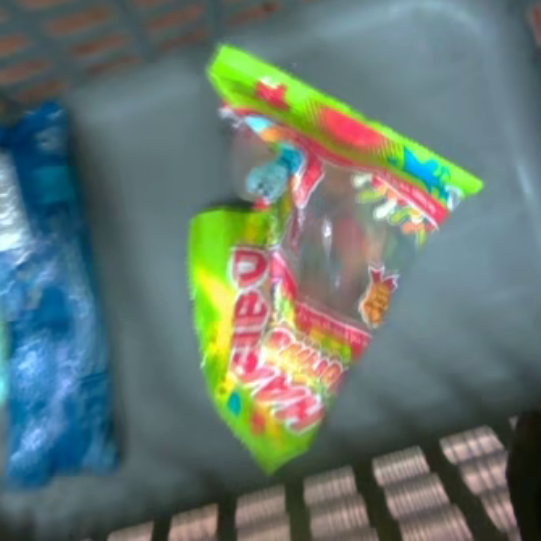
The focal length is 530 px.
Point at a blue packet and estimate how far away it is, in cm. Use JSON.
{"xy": [13, 159], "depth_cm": 25.5}
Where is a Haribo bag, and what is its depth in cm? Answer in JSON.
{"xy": [299, 259], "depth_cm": 23.9}
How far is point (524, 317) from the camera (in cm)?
27.2
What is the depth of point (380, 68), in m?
0.269
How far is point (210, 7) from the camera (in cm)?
23.0
